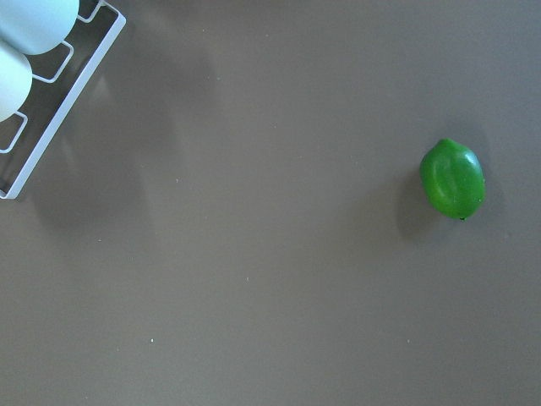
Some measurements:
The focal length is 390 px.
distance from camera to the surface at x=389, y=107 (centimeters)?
38 cm
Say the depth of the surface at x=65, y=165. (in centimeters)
41 cm
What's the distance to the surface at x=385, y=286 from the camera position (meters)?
0.38 m
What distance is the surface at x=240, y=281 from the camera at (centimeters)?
39 cm
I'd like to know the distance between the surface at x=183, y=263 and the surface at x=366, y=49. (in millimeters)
280 mm
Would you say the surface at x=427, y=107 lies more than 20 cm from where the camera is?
yes
